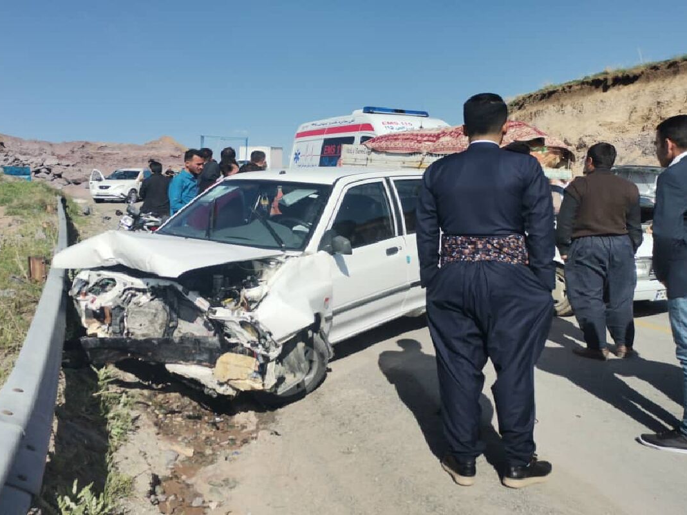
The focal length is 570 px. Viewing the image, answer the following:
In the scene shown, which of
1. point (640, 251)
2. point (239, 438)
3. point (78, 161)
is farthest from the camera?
point (78, 161)

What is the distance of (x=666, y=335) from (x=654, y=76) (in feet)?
56.8

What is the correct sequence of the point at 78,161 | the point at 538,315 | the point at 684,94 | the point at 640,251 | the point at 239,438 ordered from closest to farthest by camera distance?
the point at 538,315 → the point at 239,438 → the point at 640,251 → the point at 684,94 → the point at 78,161

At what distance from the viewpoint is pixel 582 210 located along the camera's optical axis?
513 cm

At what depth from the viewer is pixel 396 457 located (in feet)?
11.9

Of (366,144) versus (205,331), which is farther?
(366,144)

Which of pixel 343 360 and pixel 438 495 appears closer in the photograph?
pixel 438 495

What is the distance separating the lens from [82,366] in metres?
4.38

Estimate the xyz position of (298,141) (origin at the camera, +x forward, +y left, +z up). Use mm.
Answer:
(17282, 1376, 3541)

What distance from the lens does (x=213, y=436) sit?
3.94 metres

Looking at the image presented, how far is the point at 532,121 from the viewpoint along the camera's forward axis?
23402 millimetres

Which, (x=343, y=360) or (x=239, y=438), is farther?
(x=343, y=360)

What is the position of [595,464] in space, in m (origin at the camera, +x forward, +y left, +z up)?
(3.55, -1.56, -1.28)

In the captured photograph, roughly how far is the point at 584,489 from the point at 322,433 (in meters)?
1.66

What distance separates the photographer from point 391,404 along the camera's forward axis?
4.39 m

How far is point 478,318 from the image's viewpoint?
3176mm

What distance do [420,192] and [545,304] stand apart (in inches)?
37.5

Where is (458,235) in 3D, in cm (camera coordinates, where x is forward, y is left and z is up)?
(320, -64, 12)

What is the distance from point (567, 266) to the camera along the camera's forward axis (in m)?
5.39

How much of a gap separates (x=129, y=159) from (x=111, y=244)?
2812 inches

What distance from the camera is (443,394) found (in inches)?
134

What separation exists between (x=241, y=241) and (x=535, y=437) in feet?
8.97

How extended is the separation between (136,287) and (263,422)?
136cm
